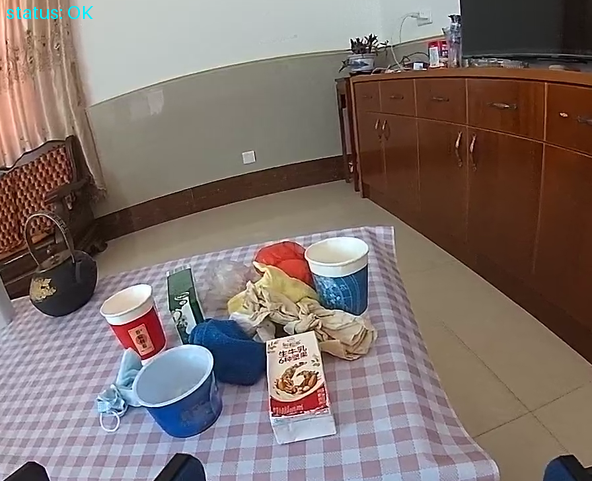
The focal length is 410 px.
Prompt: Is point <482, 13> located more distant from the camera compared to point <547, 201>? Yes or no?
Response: yes

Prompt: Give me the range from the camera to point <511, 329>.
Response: 106.6 cm

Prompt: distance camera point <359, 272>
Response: 43.0 cm

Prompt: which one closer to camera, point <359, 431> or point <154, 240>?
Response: point <359, 431>

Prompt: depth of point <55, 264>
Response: 65.2 cm

